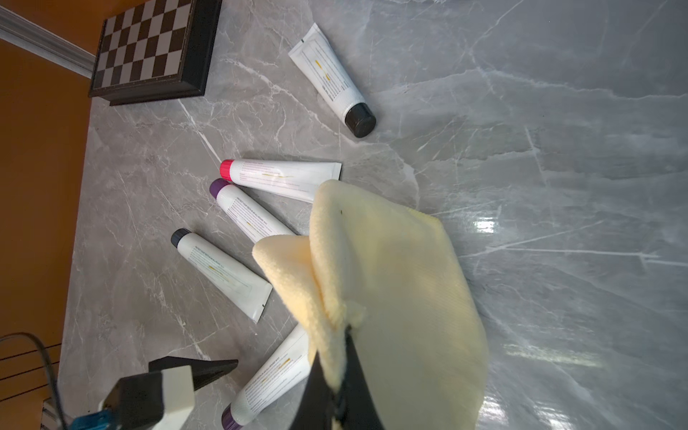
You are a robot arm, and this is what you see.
Question: For the log: distance between the spot at [558, 103] and the spot at [567, 58] in centimeters?
Answer: Approximately 3.6 centimetres.

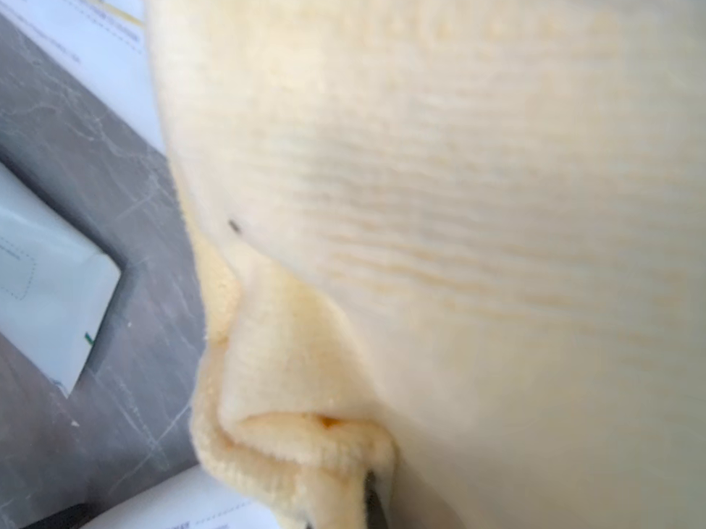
Question: For the log: distance between the spot at [29, 293] and the spot at [86, 414] in centimeters?
Answer: Approximately 4.1 centimetres.

